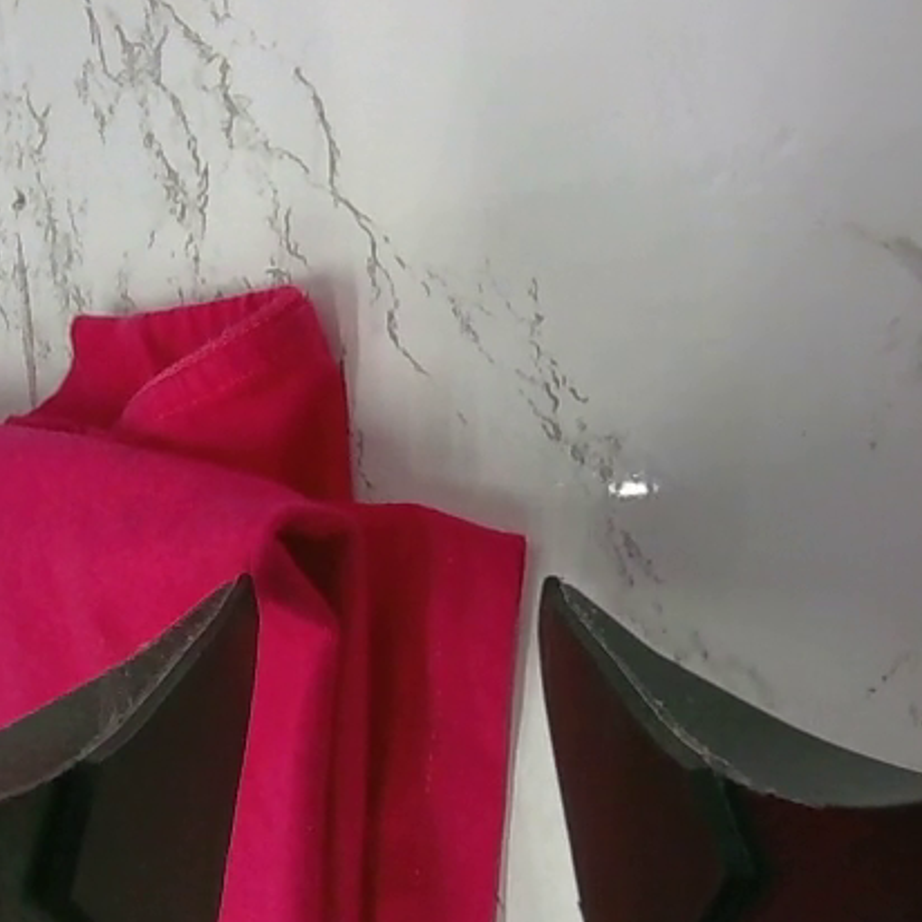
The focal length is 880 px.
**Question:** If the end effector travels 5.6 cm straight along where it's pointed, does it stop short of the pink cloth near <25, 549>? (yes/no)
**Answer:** no

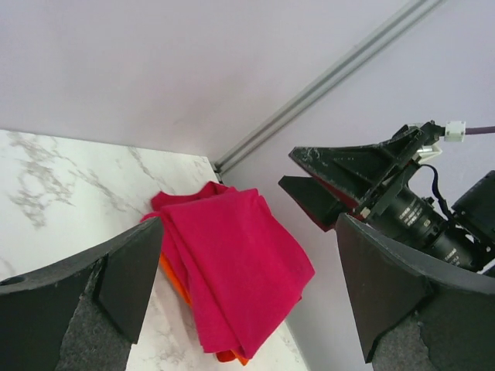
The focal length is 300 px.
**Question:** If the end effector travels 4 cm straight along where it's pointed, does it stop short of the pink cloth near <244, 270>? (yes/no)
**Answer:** yes

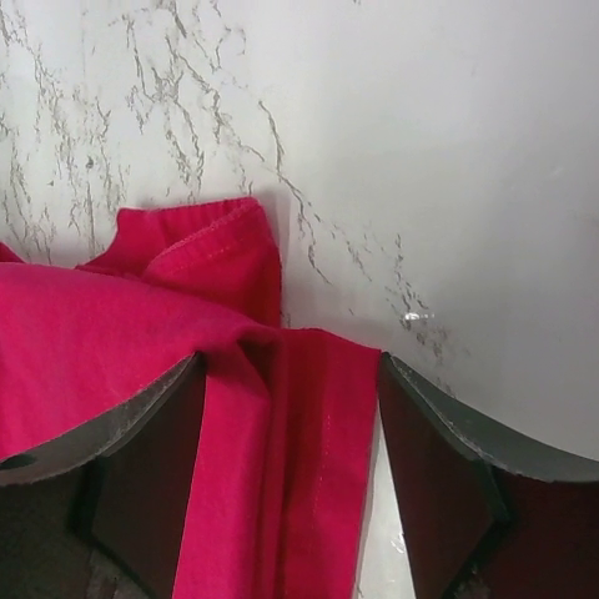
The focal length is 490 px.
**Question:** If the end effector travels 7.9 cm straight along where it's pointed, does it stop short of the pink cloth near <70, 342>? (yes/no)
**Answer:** no

